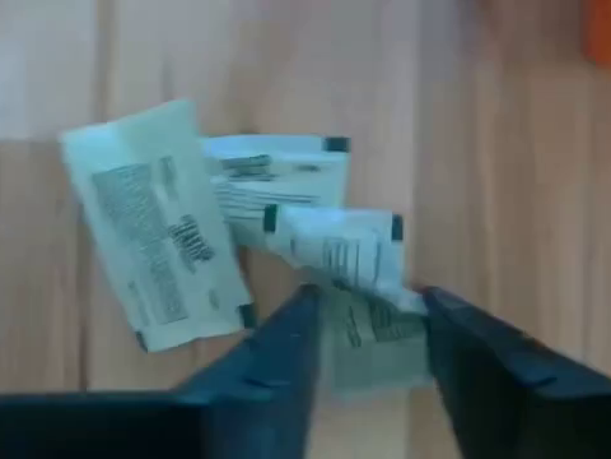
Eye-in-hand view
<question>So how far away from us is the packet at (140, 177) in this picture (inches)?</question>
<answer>4.1 inches, roughly.</answer>
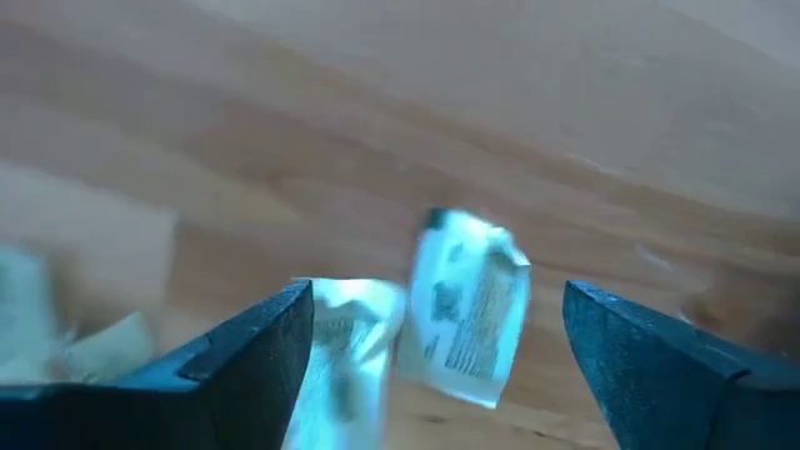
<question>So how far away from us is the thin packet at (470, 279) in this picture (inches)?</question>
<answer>4.6 inches, roughly.</answer>
